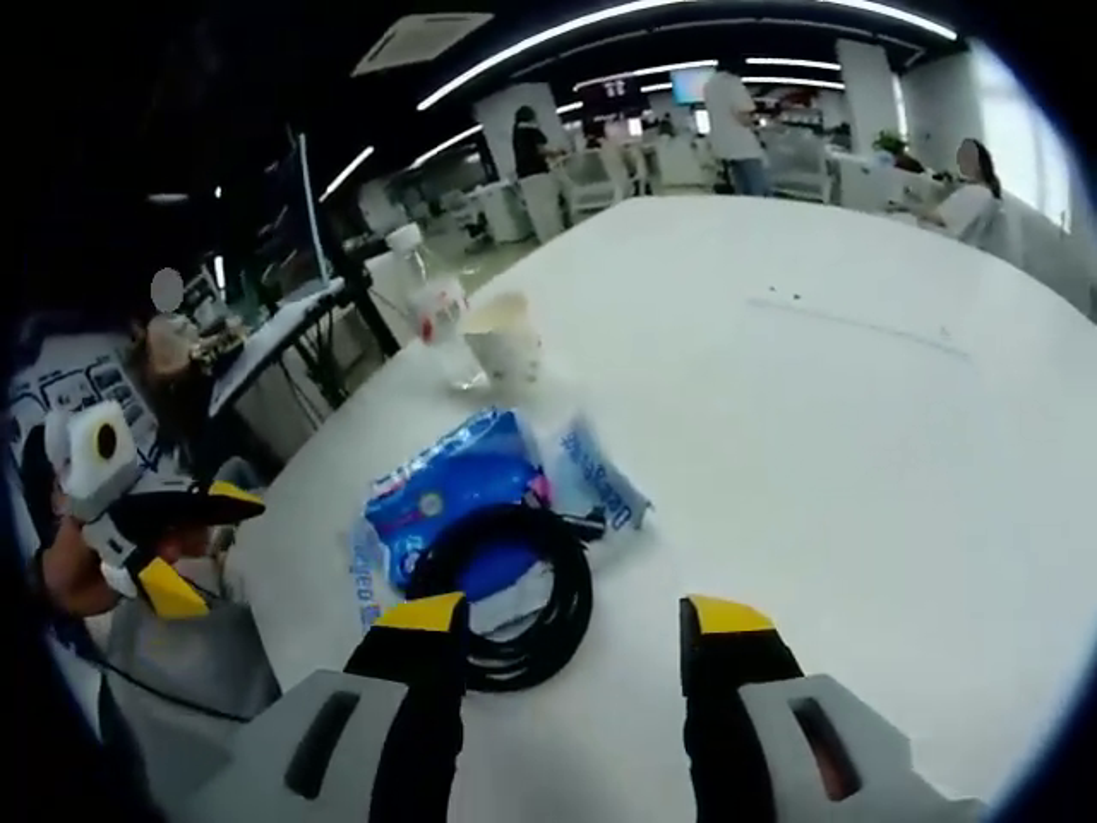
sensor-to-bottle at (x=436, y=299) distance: 0.301 m
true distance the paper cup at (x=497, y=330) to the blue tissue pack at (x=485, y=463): 0.103 m
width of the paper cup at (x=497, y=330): 0.054 m
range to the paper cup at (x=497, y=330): 0.269 m
